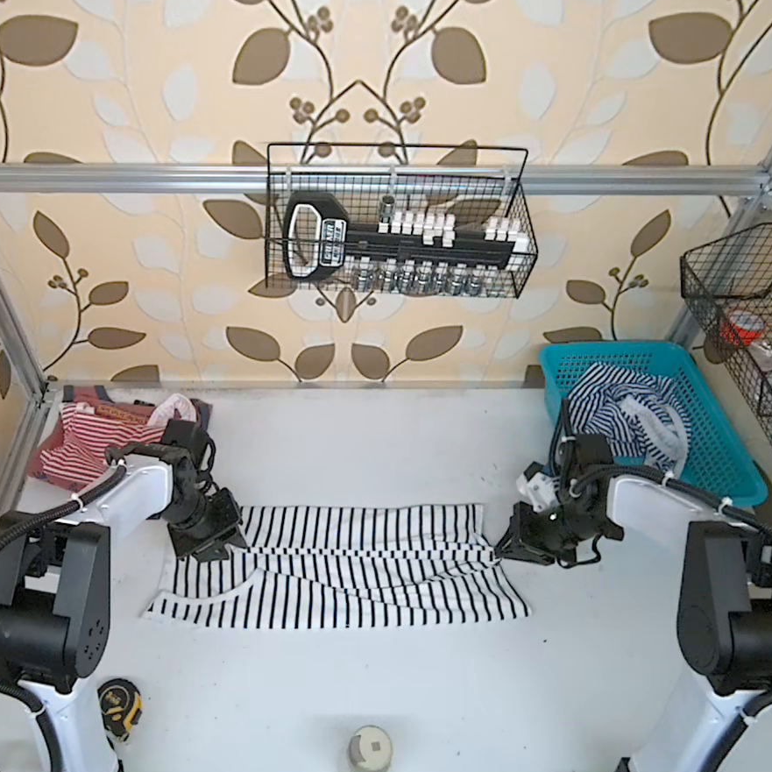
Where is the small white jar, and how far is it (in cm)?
(370, 747), 72.2 cm
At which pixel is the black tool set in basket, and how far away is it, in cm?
(403, 250), 85.0 cm
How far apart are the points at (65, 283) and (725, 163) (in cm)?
103.1
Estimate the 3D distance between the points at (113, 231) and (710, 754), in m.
1.003
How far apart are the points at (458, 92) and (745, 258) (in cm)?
49.9
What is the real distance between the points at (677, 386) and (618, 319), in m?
0.157
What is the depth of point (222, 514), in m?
0.869
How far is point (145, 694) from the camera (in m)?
0.869
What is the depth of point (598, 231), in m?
1.006
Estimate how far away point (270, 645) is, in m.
0.919
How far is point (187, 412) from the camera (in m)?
1.130
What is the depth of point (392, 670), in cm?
91.4
